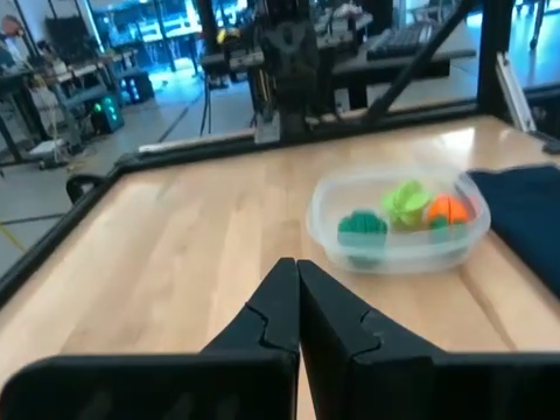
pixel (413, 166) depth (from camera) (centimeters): 57
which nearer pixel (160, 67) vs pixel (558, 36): pixel (558, 36)
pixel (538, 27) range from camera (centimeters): 395
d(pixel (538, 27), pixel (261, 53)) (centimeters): 465
